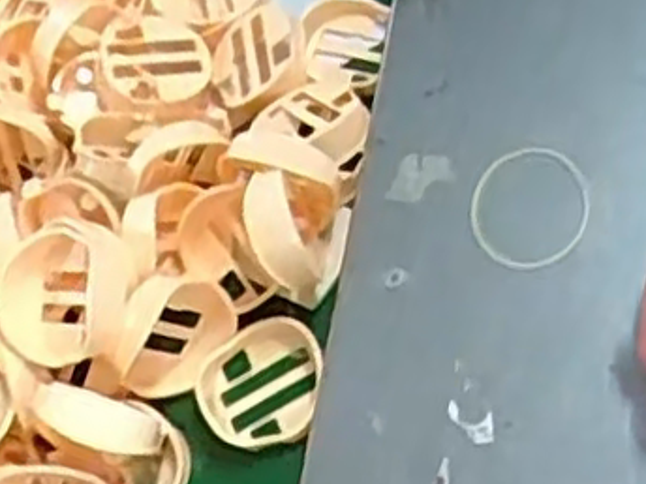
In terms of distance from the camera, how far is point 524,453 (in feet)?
1.443

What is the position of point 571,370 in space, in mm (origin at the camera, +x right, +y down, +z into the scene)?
(102, 53, 451)

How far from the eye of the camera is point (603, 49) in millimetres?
507

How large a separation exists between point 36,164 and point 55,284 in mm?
107

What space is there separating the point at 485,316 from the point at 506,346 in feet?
0.054

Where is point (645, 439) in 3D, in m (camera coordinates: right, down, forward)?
(0.126, 0.078, 0.428)

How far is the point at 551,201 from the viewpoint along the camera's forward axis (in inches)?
18.91

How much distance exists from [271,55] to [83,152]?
0.102m

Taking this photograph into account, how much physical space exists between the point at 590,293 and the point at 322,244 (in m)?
0.136

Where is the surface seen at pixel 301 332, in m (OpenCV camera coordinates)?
(-0.008, 0.041, 0.513)

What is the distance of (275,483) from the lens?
49.6 centimetres

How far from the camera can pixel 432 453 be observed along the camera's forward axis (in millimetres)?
454

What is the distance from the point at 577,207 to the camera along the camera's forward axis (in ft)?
1.555

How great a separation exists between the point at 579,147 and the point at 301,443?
0.585ft

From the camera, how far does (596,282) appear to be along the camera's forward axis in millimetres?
462

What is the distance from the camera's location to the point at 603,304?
1.501 feet

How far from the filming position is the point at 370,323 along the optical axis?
488mm

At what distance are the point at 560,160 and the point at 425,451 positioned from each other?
5.53 inches
